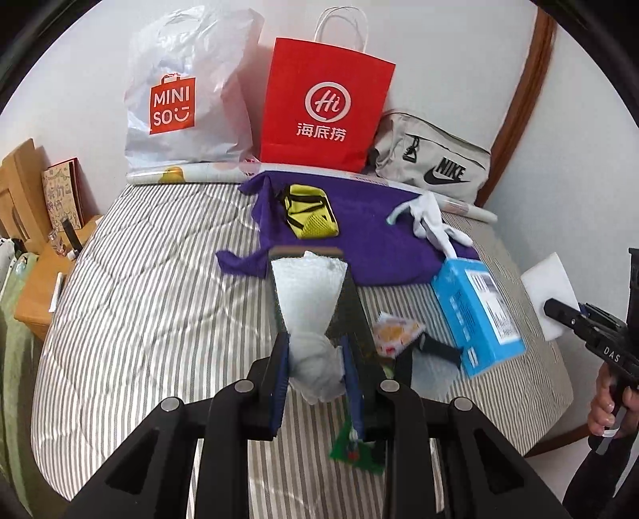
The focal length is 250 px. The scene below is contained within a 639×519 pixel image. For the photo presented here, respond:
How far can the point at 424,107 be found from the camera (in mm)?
484

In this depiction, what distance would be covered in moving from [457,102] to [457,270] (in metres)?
0.551

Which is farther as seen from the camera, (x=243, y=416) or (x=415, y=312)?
(x=415, y=312)

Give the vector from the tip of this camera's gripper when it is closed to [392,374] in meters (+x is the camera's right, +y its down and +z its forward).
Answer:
(0.072, 0.056, 0.077)

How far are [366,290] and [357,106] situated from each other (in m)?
0.351

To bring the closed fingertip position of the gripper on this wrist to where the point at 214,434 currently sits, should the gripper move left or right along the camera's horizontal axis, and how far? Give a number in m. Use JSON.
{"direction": "left", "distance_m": 0.027}

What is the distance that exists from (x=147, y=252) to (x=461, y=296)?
415mm

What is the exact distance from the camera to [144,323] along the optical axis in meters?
0.215

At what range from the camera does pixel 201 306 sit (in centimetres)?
24.5

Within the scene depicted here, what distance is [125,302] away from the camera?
0.724 ft

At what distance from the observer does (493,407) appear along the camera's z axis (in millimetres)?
228

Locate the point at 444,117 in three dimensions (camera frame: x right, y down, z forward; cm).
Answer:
(36.0, -44.5, 50.7)

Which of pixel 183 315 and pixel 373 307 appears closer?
pixel 183 315

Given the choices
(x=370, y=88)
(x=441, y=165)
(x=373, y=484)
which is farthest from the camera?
(x=441, y=165)

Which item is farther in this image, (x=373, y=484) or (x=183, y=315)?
(x=183, y=315)

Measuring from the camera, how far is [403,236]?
0.392m

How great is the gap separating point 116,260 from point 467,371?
483 millimetres

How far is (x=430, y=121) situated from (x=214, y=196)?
479 millimetres

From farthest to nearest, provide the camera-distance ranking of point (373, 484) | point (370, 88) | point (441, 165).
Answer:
point (441, 165) → point (370, 88) → point (373, 484)

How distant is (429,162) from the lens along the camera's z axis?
461mm

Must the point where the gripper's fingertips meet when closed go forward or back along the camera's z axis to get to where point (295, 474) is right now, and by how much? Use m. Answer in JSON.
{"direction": "forward", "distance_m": 0.030}

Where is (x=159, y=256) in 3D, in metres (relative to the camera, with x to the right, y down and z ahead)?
(-0.203, -0.028, 0.273)

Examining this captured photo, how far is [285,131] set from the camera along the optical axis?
41.0cm

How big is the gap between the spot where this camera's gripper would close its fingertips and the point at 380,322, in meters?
0.163

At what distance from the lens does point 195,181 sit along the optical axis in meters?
0.375

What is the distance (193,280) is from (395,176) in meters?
0.453

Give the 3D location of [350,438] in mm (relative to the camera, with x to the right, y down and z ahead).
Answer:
(32, 147, 188)
